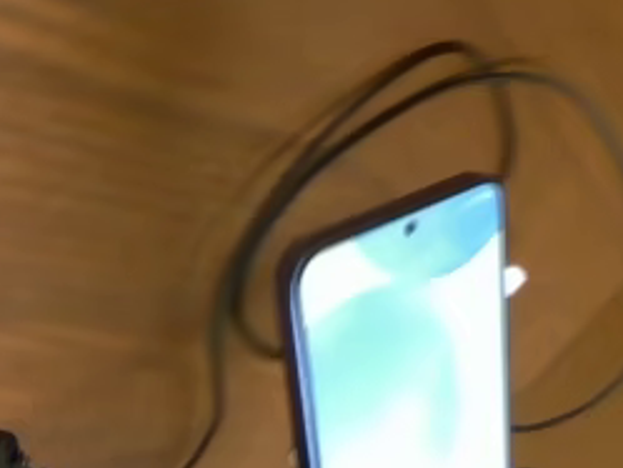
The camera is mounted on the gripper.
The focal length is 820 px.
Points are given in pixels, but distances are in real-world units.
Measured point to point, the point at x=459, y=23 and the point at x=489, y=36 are 2.8 cm apart.
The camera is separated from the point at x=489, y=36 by 37.0 cm.
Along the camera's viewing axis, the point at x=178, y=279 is 35.7 cm out.
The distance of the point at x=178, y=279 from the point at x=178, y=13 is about 13.2 cm.
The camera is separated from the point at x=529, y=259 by 61.1 cm.
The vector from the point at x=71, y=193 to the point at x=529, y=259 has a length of 40.9 cm.
